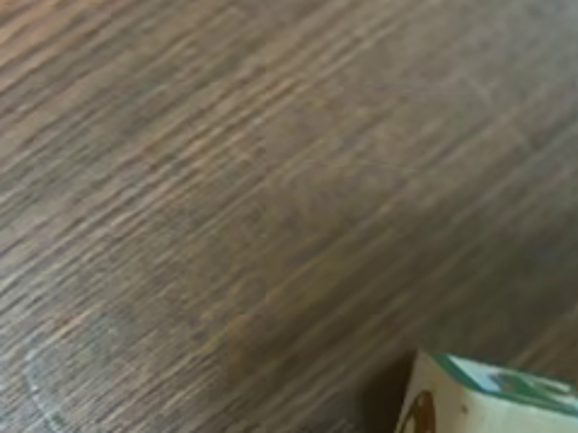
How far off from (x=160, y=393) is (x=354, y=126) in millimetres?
50

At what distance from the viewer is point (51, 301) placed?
12.3cm

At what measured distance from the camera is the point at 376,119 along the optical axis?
0.12 metres

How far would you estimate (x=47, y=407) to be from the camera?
0.405ft

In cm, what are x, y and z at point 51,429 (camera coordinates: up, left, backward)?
(-3.1, 3.4, -12.4)

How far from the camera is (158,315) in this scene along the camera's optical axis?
0.12 m

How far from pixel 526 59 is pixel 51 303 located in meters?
0.08

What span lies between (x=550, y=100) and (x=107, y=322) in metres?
0.08

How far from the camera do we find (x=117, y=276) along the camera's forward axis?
123mm

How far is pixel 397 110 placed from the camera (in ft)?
0.41

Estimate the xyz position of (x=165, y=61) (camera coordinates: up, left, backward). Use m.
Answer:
(0.023, 0.018, -0.122)

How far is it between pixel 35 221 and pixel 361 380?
0.179 feet

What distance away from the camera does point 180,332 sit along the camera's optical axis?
0.12 metres

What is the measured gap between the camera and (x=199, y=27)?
122 mm

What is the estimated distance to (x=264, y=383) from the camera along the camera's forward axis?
0.12 m

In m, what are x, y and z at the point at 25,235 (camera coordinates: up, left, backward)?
(-0.003, 0.038, -0.122)

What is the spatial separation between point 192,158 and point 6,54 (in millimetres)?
30

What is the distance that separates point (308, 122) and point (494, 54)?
32 millimetres
